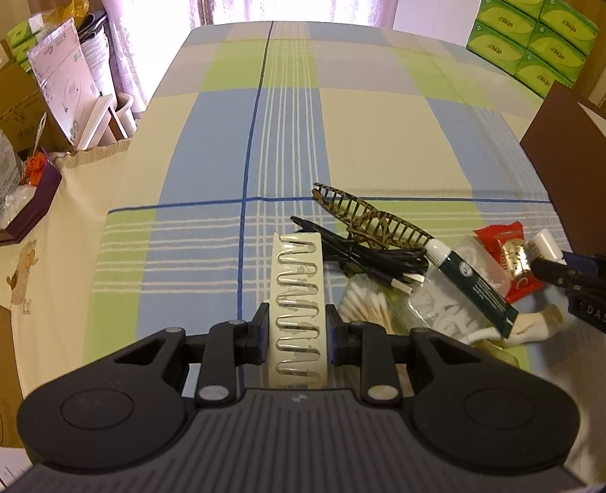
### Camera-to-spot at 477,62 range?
roughly 16.5 inches

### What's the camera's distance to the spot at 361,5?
roughly 36.7 inches

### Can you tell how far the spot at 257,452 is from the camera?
roughly 1.7 inches

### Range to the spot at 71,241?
roughly 18.5 inches

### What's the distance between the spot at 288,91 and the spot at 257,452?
roughly 12.8 inches

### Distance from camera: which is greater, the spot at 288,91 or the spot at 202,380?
the spot at 288,91

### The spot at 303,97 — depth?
roughly 11.3 inches

